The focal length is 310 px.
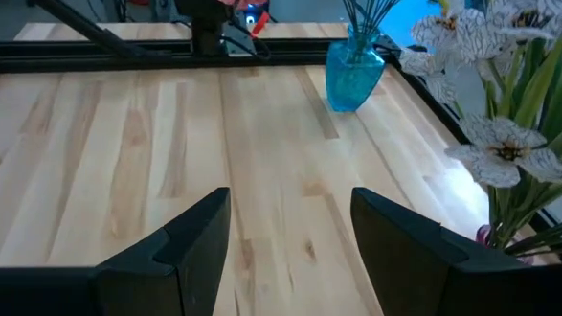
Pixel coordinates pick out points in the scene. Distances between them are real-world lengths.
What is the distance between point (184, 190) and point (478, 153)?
313 mm

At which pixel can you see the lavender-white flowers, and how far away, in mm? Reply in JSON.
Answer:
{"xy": [505, 153], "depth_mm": 115}

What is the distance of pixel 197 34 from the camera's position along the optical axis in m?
0.52

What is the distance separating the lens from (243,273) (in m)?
0.31

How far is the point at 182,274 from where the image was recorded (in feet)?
0.19

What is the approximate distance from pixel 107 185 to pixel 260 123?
220 millimetres

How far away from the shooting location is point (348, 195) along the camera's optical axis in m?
0.39

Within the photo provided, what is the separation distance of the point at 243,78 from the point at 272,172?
22.0 centimetres

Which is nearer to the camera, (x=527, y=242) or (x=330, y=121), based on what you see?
(x=527, y=242)

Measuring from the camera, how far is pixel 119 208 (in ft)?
1.11

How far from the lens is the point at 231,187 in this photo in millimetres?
377

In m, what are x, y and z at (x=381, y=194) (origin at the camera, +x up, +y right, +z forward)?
(-0.046, 0.125, 0.395)

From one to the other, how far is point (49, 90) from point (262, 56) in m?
0.35

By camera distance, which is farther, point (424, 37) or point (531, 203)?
point (531, 203)

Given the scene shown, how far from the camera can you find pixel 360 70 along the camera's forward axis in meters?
0.44

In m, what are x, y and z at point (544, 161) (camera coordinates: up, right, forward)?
(-0.001, 0.089, 0.108)

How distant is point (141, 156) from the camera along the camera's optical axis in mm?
394

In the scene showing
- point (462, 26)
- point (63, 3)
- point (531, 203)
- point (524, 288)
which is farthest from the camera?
point (63, 3)
